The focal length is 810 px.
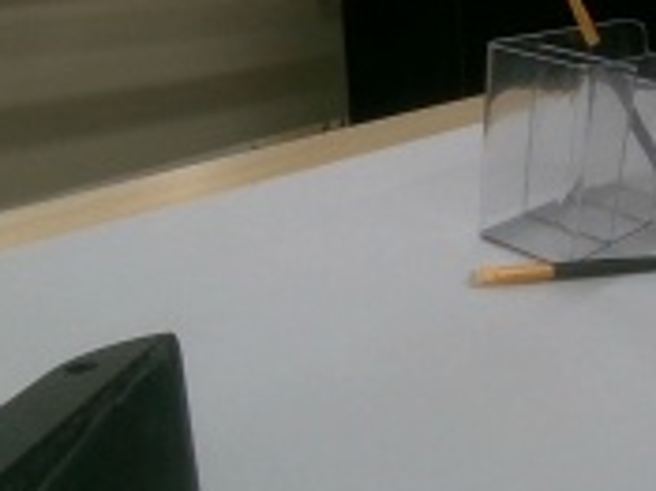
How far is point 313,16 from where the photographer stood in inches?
77.59

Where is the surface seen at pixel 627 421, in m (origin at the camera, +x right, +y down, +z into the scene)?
(0.106, 0.063, 0.273)

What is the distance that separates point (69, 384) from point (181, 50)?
5.721ft

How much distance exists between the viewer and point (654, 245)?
40.9 cm

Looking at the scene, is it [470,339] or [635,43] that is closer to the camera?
[470,339]

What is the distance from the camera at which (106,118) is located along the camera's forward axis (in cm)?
169.1

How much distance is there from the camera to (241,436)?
278 millimetres

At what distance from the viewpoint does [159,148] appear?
5.874ft

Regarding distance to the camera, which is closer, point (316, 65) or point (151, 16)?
point (151, 16)

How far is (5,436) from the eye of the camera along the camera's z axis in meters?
0.075

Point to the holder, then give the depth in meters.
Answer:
[594,140], 0.359 meters

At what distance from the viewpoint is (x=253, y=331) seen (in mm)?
341

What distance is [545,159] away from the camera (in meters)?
0.372

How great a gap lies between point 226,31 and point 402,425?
164.0 cm

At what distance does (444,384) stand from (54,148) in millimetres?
1461

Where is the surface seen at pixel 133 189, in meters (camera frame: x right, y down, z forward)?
(-0.116, -0.033, 0.540)

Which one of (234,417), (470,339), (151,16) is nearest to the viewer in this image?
(234,417)

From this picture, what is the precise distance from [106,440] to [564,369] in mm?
255
